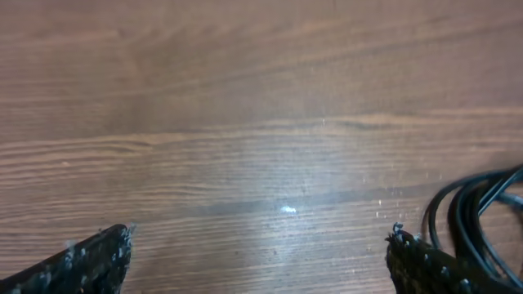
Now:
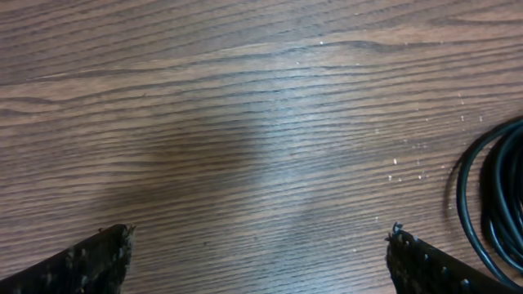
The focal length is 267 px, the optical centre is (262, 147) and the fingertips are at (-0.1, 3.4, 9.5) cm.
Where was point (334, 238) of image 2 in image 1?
[336, 258]
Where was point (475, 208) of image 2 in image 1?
[448, 245]
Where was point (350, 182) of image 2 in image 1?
[346, 215]
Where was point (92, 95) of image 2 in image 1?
[175, 142]
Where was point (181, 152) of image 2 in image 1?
[227, 182]
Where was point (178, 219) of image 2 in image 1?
[219, 231]
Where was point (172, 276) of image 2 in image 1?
[208, 277]
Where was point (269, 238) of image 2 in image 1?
[285, 253]
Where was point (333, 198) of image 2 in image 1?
[334, 226]
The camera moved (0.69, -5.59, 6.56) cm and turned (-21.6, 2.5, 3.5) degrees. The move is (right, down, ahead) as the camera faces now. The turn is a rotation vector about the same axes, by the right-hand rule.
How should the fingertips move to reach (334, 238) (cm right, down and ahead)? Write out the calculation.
Match in image 1: (336, 258)
Lens distortion: small
With the camera's turn undone = (336, 258) rotated by (21.6, -2.5, -3.5) degrees = (322, 147)
Disparity in y = 147 - 238 = -91 px
Pixels from centre = 147 - 147 = 0 px
Depth = (focal length * move down - pixels from centre * move ahead) / disparity = (267 * (-5.59) - 0 * 6.56) / (-91) = (-1492.53 - 0) / (-91) = -1492.53 / (-91) = 16.4 cm
Right of the camera = (x - centre x) * depth / focal length = (334 - 262) * 16.4 / 267 = 4.4 cm
Down from the camera = (y - centre y) * depth / focal length = (238 - 147) * 16.4 / 267 = 5.6 cm
Offset = (right, down, depth) - fingertips = (4.4, 5.6, 16.4) - (-0.1, 3.4, 9.5) = (4.5, 2.2, 6.9) cm
Is that point where the fingertips would close? no
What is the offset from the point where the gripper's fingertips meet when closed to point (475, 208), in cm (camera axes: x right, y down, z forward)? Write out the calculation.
Match in image 1: (448, 245)
Lens distortion: small
With the camera's turn undone = (448, 245) rotated by (21.6, -2.5, -3.5) degrees = (424, 129)
Disparity in y = 129 - 208 = -79 px
Pixels from centre = 129 - 147 = -18 px
Depth = (focal length * move down - pixels from centre * move ahead) / disparity = (267 * (-5.59) - (-18) * 6.56) / (-79) = (-1492.53 - (-118.08)) / (-79) = -1374.45 / (-79) = 17.4 cm
Right of the camera ~ 14.2 cm
Down from the camera ~ 4.0 cm
Offset = (right, down, depth) - fingertips = (14.2, 4.0, 17.4) - (-0.1, 3.4, 9.5) = (14.3, 0.6, 7.9) cm
Is that point where the fingertips would close? no
